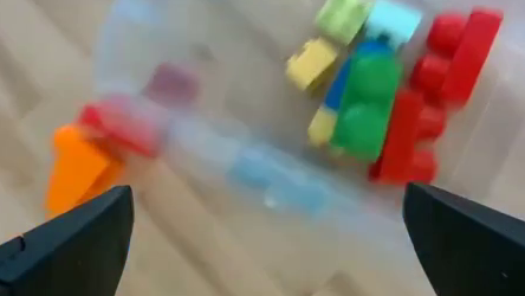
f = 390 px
1. Which way along the image's horizontal axis does the yellow block at <310, 69> need to go to meet the orange block at <86, 171>? Reply with left or right.
left
2. Reply with right or left: which side of the yellow block at <310, 69> is the pale teal square block at <394, 19> on in the image?
right
3. Tell me the move, in the camera's own directions (left/right, up/down, forward/back), that brings the pale teal square block at <394, 19> to where the green block at <374, 81> is. Report lengths in mm. Count left and up and forward as positive.
+17, -44, -10
4. If someone slid the pale teal square block at <394, 19> over to the yellow block at <310, 69>, would it travel up or down in the frame?
down
